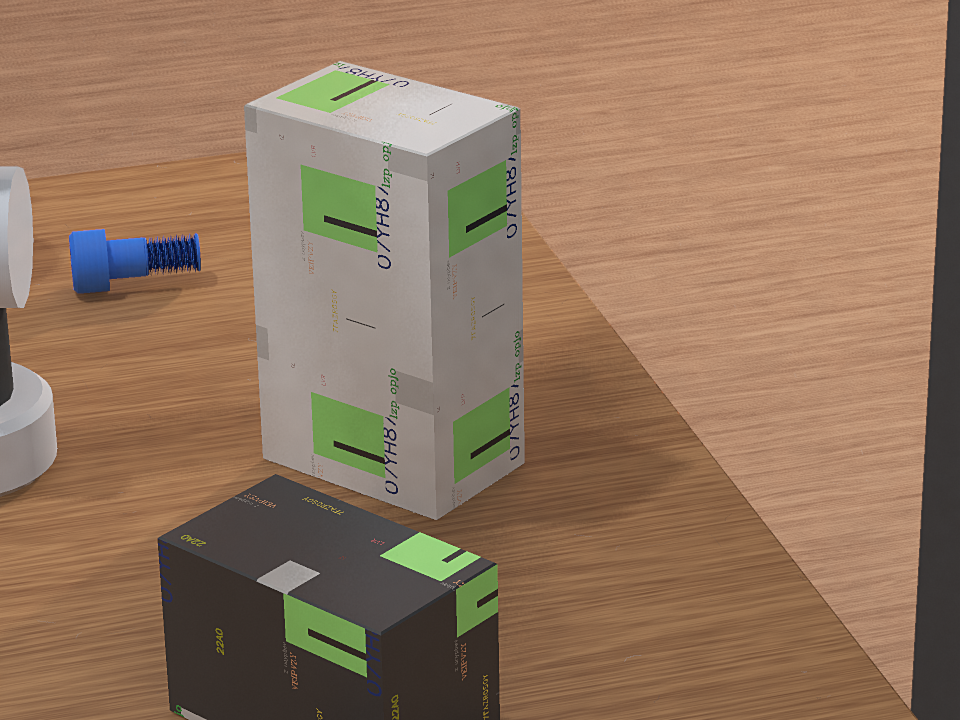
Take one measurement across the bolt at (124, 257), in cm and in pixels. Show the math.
Real size ≈ 6.4 cm
Endpoints: (71, 262), (199, 252)
Apparent size = √((199 − 71)² + (262 − 252)²) = 128 px
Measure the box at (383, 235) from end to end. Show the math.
Real size ≈ 18.6 cm
Endpoints: (382, 72), (387, 502)
Apparent size = √((387 − 382)² + (502 − 72)²) = 430 px
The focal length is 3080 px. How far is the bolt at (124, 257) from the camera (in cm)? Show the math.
Distance = focal length × real size / apparent size = 3080 × 6.4 / 128 = 154.0 cm
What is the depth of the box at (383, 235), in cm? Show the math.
Distance = focal length × real size / apparent size = 3080 × 18.6 / 430 = 133.2 cm
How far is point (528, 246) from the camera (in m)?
1.576
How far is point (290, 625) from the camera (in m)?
1.119
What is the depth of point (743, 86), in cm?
346.1
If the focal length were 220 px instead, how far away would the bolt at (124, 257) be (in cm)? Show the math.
Distance = focal length × real size / apparent size = 220 × 6.4 / 128 = 11.0 cm
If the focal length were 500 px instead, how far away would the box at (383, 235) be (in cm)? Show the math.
Distance = focal length × real size / apparent size = 500 × 18.6 / 430 = 21.6 cm
